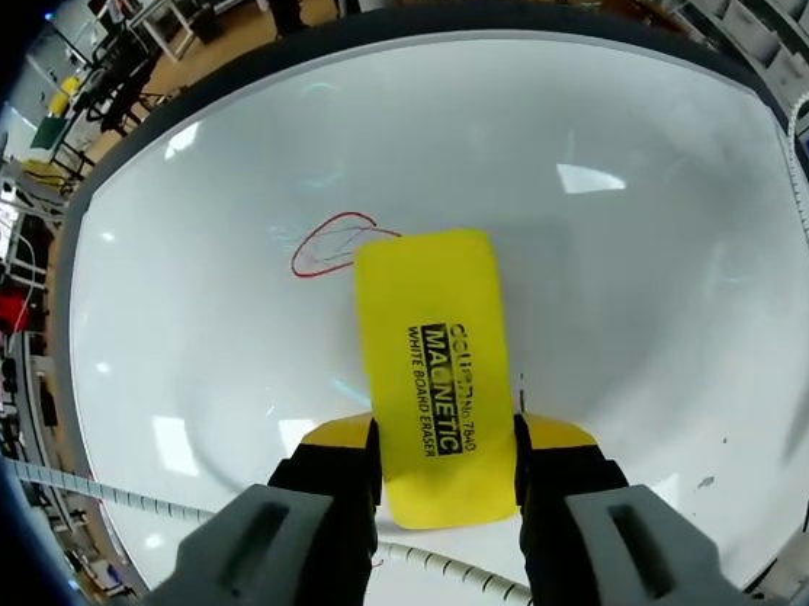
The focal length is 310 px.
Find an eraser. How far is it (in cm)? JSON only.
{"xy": [433, 369], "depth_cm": 9.5}
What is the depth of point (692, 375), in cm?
11.9
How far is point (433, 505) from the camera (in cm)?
8.8
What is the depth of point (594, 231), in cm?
13.5
